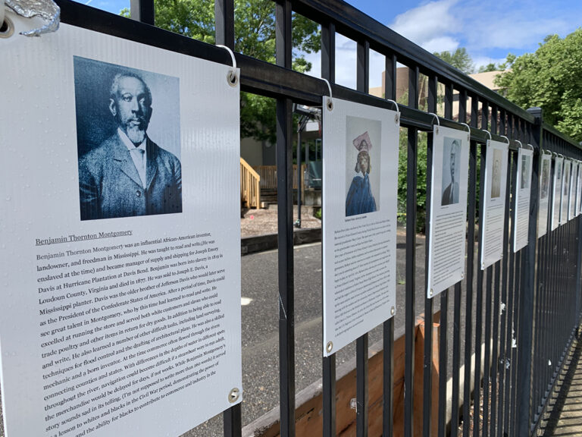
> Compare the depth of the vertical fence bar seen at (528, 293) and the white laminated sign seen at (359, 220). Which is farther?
the vertical fence bar
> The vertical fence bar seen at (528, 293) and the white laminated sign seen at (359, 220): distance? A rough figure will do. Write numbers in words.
one thousand five hundred ninety-one millimetres
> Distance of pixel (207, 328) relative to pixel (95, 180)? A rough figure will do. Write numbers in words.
three hundred twenty-eight millimetres
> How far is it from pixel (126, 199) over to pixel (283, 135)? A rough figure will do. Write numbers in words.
three hundred sixty millimetres
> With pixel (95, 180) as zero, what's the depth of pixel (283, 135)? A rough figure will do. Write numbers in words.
two hundred thirty-six millimetres
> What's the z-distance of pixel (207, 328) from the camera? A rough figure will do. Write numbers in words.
one thousand one hundred twelve millimetres
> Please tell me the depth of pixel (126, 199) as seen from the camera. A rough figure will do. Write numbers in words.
one thousand twenty-one millimetres
